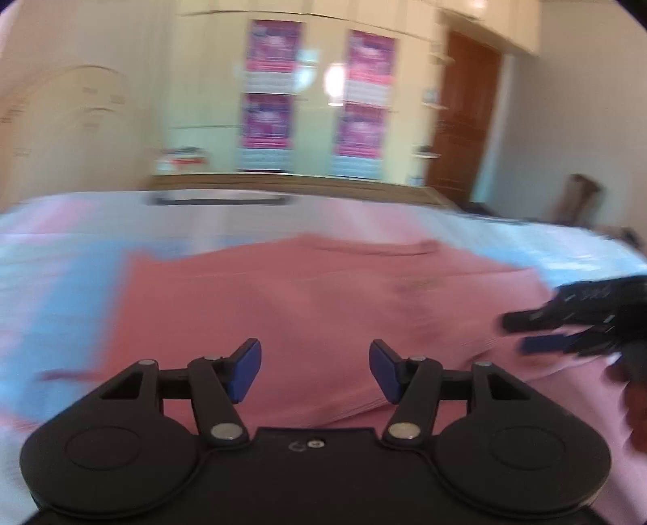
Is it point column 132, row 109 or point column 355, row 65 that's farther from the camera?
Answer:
point column 355, row 65
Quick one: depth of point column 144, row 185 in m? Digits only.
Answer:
1.65
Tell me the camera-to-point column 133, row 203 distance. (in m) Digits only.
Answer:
0.45
